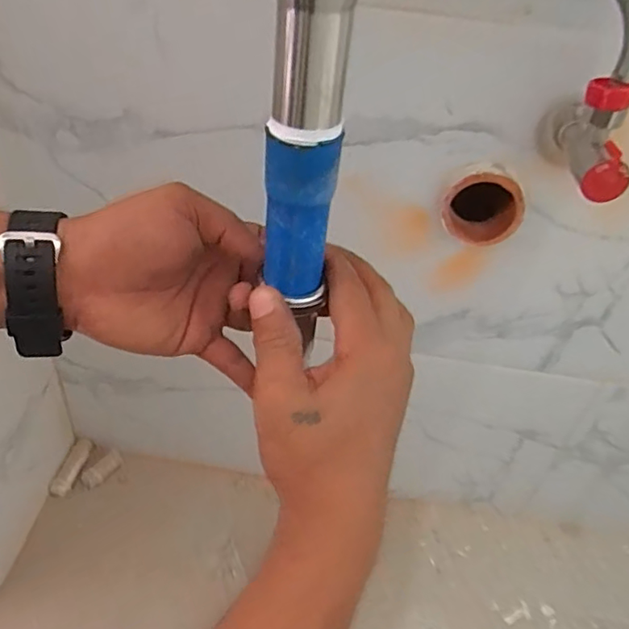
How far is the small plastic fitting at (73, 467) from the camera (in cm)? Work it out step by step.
Endpoints: (88, 439), (54, 496)
Real size ≈ 8.3 cm
Apparent size = √((88 - 54)² + (496 - 439)²) = 66 px
Focal length ≈ 570 px
Depth = focal length · real size / apparent size = 570 · 8.3 / 66 = 71.7 cm
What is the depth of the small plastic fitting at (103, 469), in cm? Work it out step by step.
Endpoints: (82, 484), (120, 455)
Real size ≈ 6.0 cm
Apparent size = √((120 - 82)² + (484 - 455)²) = 48 px
Depth = focal length · real size / apparent size = 570 · 6.0 / 48 = 71.2 cm
